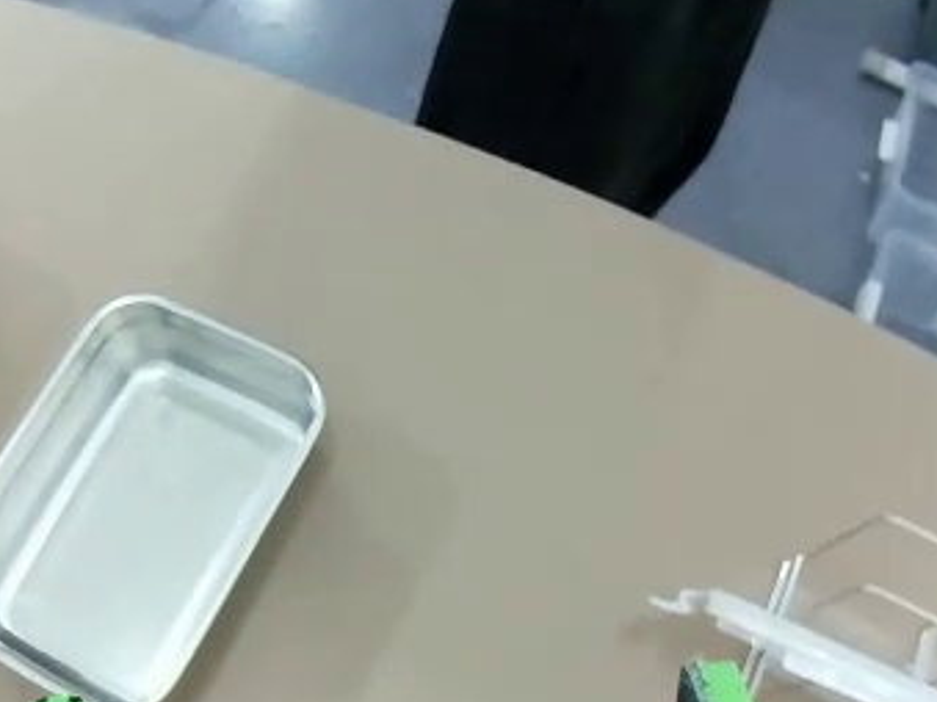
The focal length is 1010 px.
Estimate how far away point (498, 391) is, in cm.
51.6
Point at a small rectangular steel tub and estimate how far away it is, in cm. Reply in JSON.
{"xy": [103, 540], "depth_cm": 49.0}
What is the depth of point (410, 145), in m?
0.573
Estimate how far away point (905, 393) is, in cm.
51.3
